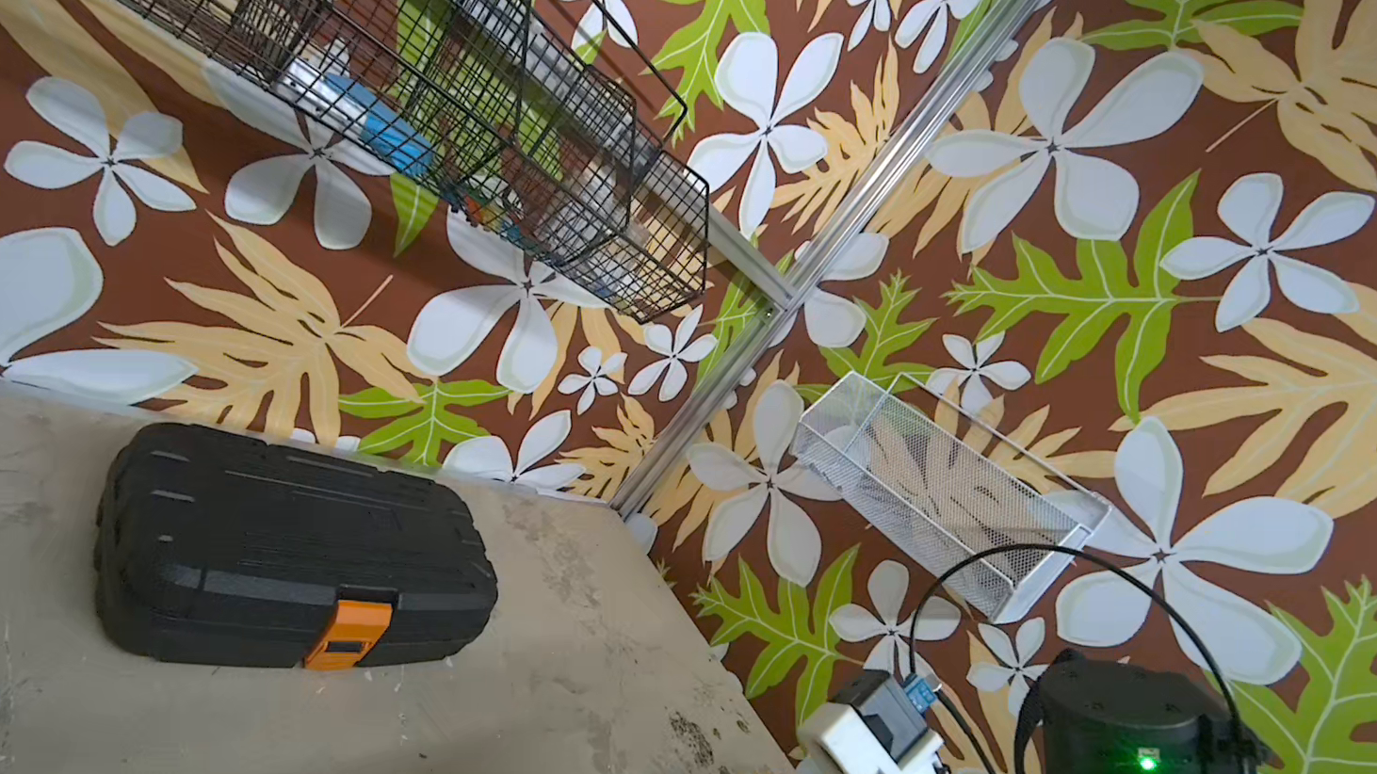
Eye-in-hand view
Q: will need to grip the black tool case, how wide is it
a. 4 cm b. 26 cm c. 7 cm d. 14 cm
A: d.
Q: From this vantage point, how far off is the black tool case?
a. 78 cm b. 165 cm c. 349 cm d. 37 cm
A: d.
